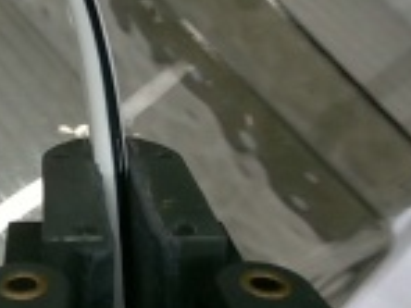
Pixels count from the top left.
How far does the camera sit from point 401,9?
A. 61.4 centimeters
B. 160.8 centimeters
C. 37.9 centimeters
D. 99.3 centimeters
C.

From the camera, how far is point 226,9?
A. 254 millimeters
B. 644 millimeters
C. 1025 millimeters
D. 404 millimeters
A.

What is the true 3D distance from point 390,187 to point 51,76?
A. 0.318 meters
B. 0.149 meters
B.

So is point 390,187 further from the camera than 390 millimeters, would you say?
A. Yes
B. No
B.

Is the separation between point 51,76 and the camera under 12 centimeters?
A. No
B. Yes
A.

